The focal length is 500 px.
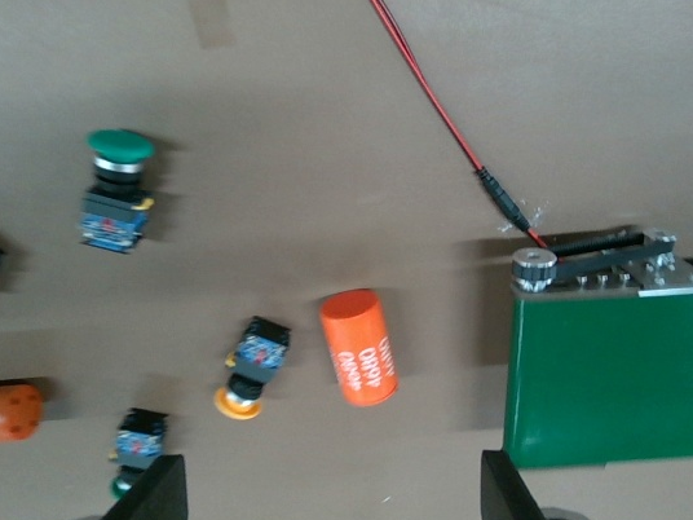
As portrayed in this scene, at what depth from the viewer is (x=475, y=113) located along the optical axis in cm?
34.1

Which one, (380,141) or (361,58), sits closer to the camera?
(361,58)

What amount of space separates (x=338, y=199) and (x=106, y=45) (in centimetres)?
17.8

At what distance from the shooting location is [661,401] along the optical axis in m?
0.35

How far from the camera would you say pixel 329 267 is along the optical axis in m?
0.39

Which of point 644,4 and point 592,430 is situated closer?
point 644,4

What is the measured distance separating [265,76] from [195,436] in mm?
319

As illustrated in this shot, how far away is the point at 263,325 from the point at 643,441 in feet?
1.01

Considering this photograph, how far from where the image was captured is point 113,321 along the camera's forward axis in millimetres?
411

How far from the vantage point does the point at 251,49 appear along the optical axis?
0.33 m

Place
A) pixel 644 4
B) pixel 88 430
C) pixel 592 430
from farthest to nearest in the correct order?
pixel 88 430, pixel 592 430, pixel 644 4

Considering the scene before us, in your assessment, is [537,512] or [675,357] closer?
[537,512]

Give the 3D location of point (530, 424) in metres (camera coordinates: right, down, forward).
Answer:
(0.138, 0.124, 0.366)

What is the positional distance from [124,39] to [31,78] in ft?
0.23

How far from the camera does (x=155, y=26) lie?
1.061 feet

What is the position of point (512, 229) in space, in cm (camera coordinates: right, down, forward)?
(12.6, -2.3, 37.4)

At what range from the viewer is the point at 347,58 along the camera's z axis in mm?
329

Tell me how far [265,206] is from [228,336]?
11.9cm

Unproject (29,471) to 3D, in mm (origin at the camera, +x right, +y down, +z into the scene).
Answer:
(-299, 199, 476)

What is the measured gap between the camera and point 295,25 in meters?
0.32

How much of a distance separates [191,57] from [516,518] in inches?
12.65

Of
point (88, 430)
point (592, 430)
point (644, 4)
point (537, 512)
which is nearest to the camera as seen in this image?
point (537, 512)

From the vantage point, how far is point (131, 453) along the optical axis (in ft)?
1.41
